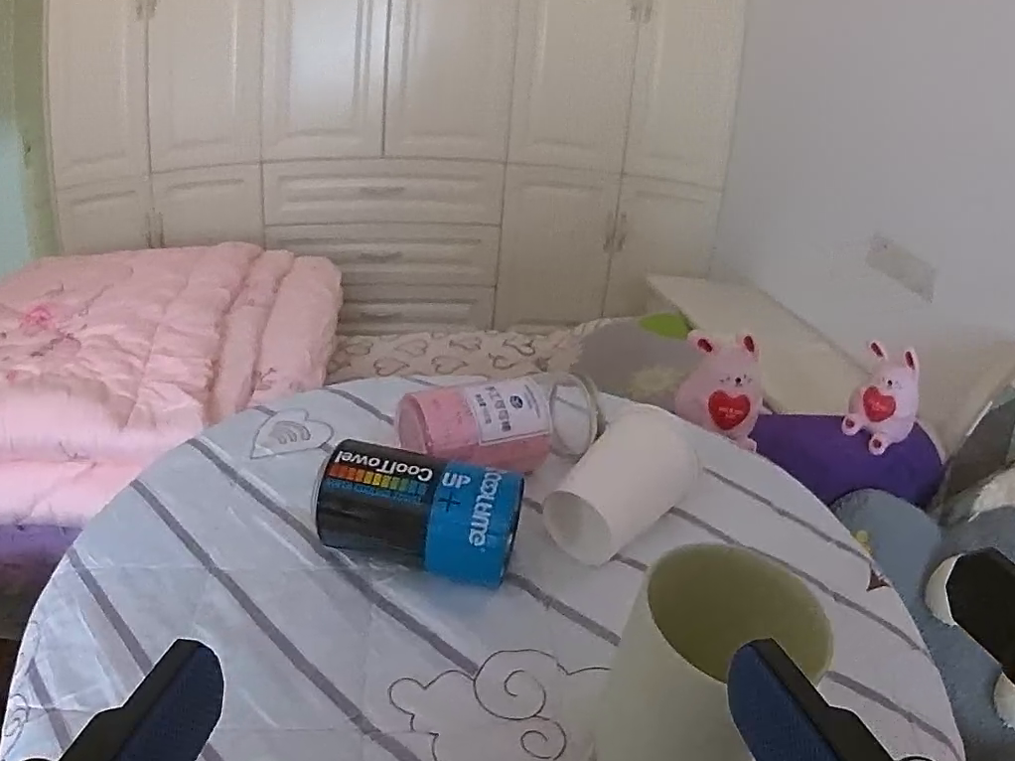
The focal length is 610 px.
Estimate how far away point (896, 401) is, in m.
0.746
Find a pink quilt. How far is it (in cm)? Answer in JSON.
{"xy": [95, 363], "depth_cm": 88.6}
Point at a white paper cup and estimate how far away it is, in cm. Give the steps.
Location: (642, 466)
Edges: (567, 551), (680, 421)
Span in the image = sqrt((680 - 567)^2 + (551 - 421)^2) = 172 px
Actual span: about 10.9 cm
Distance from the camera = focal length * actual span / span in the image = 610 * 10.9 / 172 = 38.7 cm
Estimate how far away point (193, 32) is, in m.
1.409
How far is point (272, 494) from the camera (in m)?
0.392
